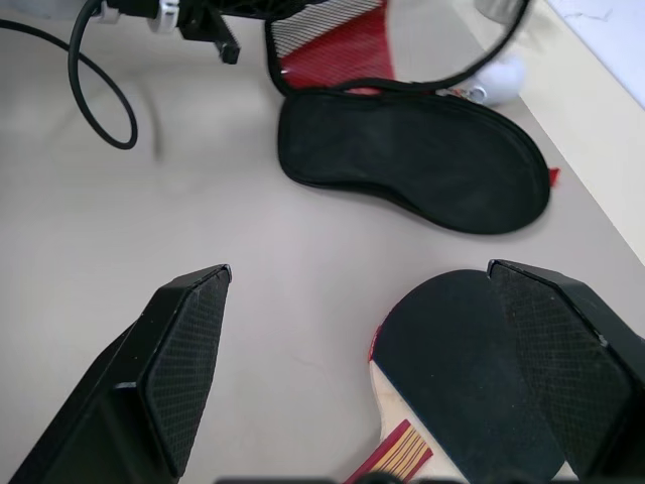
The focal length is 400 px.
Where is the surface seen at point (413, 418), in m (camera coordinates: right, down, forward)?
(0.063, 0.115, 0.259)

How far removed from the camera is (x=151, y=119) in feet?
1.098

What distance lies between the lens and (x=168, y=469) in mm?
69

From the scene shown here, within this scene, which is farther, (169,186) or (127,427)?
(169,186)

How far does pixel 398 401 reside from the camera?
263 mm

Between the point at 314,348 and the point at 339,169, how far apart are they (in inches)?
6.12

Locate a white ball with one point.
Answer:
[501, 75]

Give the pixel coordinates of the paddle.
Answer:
(465, 353)

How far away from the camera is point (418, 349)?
0.277 m

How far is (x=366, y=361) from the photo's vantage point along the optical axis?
27.2cm

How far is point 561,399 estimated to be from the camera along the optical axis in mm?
74

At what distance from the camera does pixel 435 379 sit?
0.270m

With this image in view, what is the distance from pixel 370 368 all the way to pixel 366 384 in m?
0.011

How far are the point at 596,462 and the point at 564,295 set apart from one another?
0.028 meters

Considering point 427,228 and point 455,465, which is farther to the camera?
point 427,228

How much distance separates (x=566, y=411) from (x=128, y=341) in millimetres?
79

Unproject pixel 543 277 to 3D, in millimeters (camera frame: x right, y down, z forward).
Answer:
(47, 7, 82)

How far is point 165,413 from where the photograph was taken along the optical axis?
6.6 cm

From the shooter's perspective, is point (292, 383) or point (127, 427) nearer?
point (127, 427)
